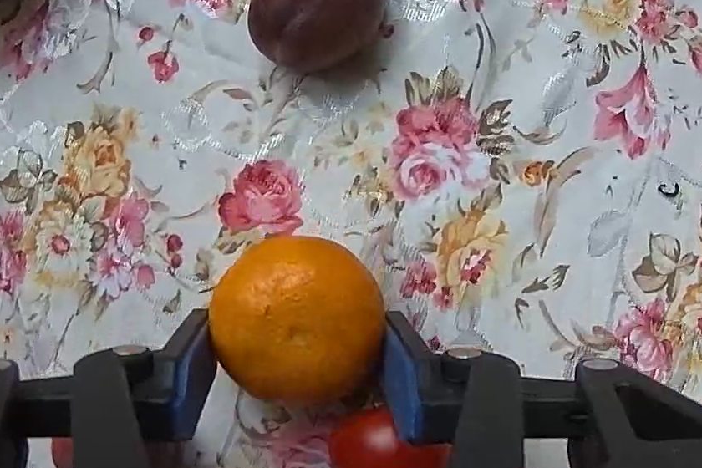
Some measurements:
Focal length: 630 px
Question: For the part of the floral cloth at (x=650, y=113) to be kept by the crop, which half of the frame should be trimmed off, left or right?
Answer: Left.

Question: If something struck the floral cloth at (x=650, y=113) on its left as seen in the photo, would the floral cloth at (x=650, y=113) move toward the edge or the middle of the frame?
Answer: The edge.

